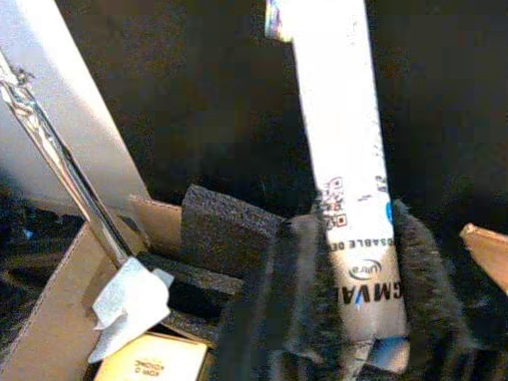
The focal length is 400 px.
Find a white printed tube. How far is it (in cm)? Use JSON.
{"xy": [324, 16], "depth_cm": 9.3}
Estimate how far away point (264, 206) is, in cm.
32.4
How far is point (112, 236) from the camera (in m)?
0.373
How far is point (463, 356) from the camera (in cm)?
6.2
